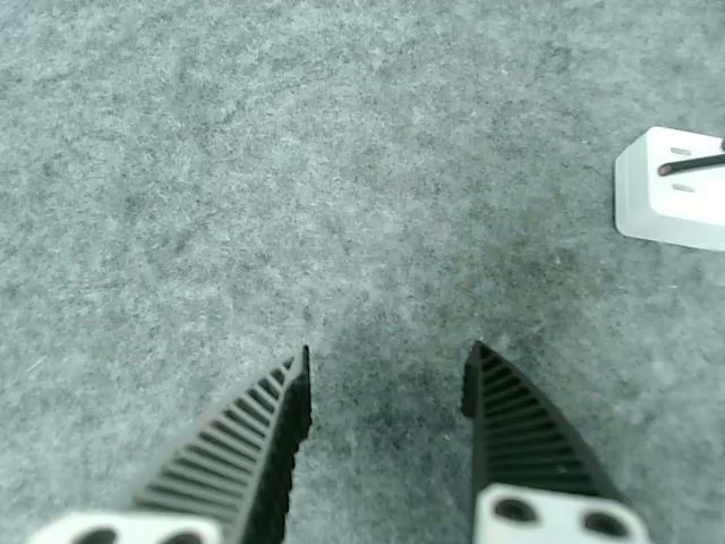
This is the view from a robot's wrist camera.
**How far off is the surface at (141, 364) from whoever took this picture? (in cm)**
roughly 15.4 cm

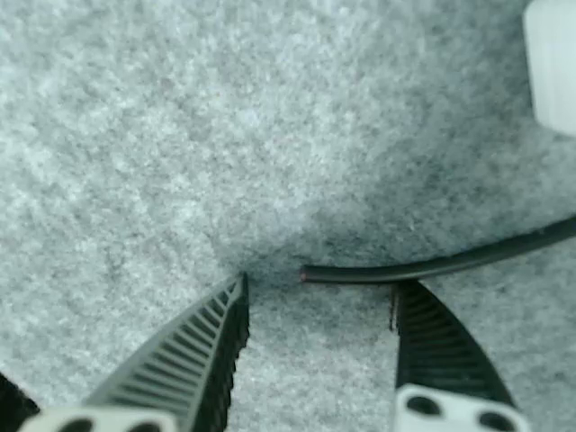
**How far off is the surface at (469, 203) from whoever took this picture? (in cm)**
roughly 14.7 cm

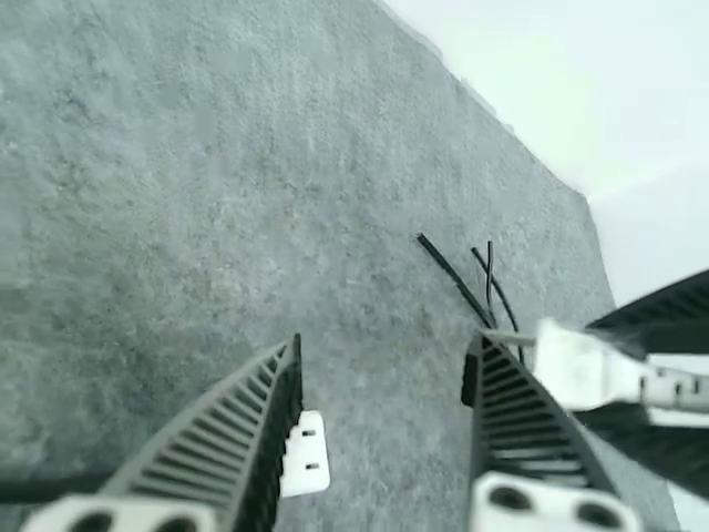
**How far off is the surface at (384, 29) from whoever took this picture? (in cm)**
roughly 44.0 cm

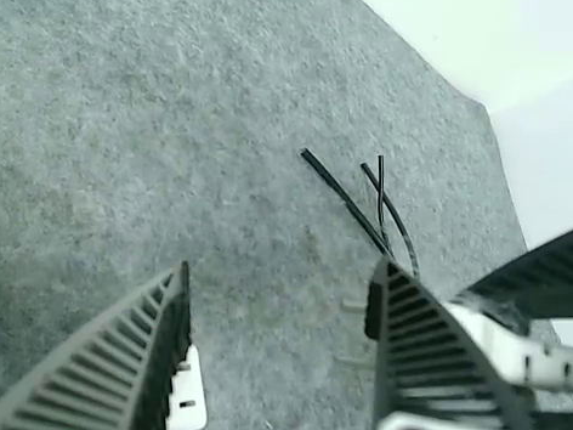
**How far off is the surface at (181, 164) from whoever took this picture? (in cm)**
roughly 26.2 cm

